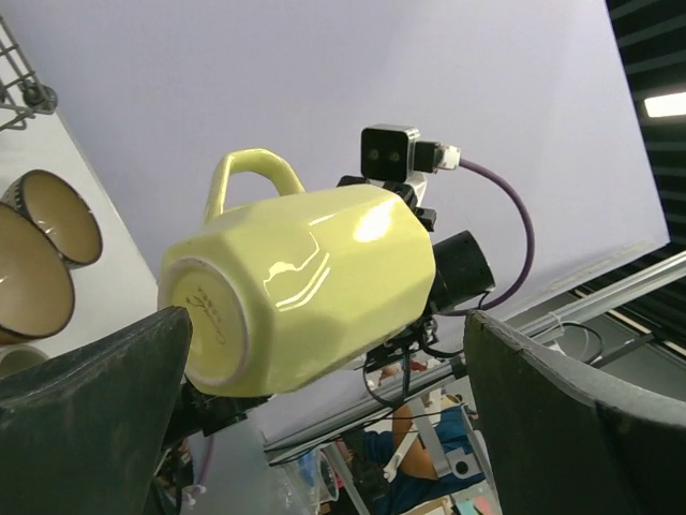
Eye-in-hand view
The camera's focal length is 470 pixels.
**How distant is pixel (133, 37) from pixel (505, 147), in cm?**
Roughly 67.5 centimetres.

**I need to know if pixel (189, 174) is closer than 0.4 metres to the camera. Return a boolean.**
False

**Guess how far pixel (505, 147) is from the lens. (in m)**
Roughly 0.875 metres.

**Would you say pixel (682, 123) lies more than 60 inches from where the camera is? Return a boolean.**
True

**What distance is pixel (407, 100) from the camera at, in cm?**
Roughly 83.5 centimetres.

